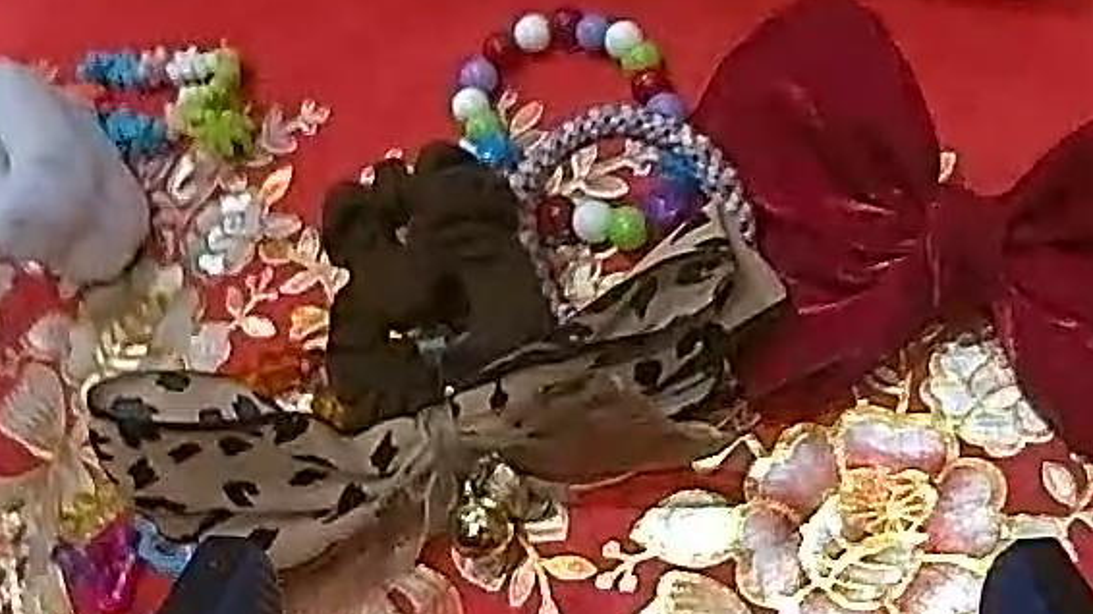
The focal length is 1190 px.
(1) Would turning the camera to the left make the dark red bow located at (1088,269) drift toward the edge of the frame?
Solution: Yes
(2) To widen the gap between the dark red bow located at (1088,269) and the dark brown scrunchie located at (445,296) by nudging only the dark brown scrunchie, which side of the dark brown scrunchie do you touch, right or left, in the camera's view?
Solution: Right
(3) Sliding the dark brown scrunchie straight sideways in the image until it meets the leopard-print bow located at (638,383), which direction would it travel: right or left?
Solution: Right
